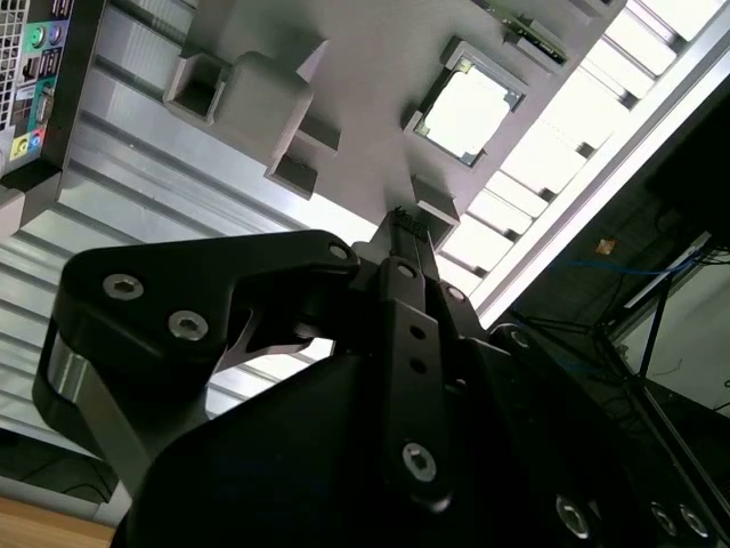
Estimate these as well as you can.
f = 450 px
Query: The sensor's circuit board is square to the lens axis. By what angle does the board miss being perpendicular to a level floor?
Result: Around 56°.
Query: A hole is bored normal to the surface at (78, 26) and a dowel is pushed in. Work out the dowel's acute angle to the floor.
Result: Around 89°.
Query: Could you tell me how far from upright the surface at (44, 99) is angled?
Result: Around 6°.
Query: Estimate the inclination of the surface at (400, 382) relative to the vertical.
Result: Around 5°.
